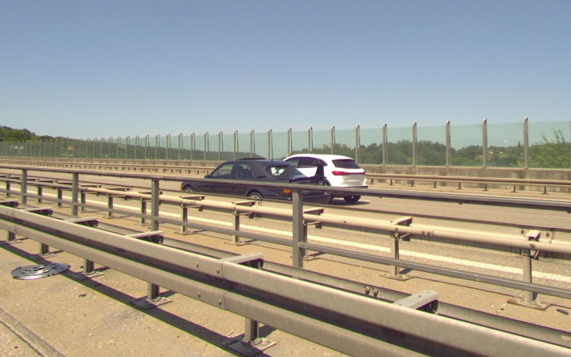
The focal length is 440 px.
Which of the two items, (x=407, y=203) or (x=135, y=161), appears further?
(x=135, y=161)

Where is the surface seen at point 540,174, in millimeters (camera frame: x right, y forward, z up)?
(12214, 20856, 192)

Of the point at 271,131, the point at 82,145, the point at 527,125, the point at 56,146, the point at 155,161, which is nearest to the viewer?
the point at 527,125

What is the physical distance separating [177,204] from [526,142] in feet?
62.2

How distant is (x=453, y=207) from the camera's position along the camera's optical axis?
7203 millimetres

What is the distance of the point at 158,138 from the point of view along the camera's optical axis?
4461cm

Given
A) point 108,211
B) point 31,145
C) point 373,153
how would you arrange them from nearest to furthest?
point 108,211 → point 373,153 → point 31,145

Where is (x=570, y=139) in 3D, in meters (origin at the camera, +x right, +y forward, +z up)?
(13.20, 20.06, 1.75)

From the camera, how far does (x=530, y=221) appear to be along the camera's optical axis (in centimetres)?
1027

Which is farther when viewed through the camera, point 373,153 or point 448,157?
point 448,157

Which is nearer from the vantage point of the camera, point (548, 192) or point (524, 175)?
point (548, 192)

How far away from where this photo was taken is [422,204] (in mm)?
7789

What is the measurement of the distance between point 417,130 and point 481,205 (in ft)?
62.5

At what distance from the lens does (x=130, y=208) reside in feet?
40.0

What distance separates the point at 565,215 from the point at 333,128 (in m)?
18.7

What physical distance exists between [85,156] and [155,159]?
16055 millimetres

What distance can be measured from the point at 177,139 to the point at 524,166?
29817 mm

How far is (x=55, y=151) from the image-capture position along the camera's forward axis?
62.5 meters

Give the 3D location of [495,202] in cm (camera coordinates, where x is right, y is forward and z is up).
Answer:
(350, 733, -38)

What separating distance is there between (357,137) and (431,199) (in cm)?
2090

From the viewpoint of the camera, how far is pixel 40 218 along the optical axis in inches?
361

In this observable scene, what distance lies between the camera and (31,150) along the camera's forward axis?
69.4 meters

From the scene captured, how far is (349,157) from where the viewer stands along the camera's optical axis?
1343cm
